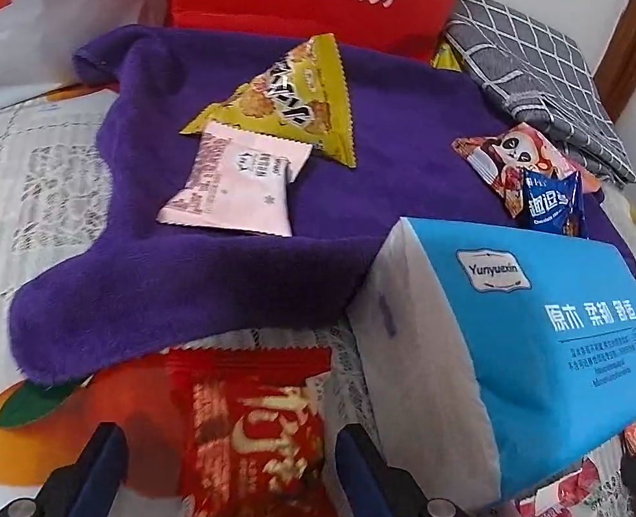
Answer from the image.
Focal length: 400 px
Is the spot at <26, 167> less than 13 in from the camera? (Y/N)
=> Y
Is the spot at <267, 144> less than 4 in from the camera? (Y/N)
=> N
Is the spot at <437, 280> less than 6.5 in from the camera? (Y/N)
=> Y
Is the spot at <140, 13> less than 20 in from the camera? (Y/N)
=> Y
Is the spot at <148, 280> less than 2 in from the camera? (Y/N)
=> N
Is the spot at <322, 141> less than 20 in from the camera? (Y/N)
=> Y
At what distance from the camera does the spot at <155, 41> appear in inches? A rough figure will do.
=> 8 in
